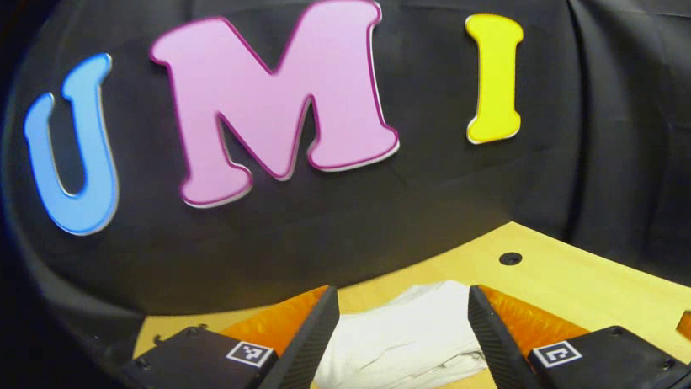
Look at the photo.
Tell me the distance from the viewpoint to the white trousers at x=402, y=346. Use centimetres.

35.8

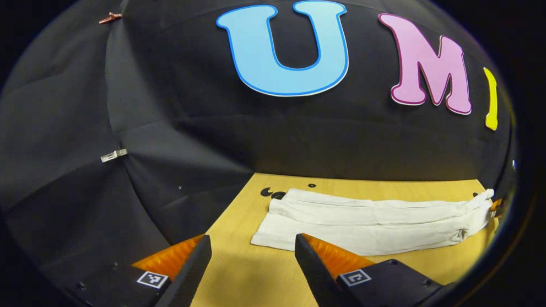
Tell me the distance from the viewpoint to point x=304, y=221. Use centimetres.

42.3

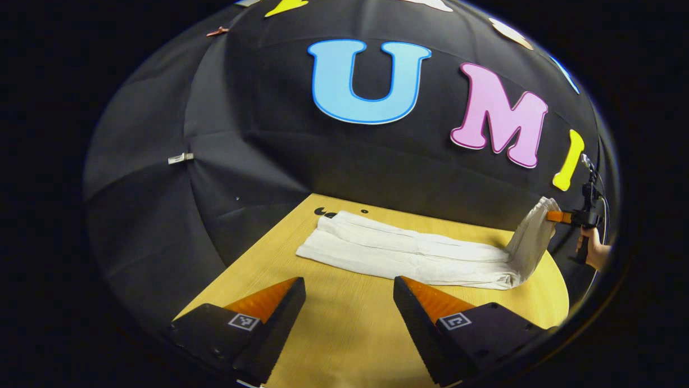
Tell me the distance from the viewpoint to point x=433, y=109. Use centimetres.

38.2

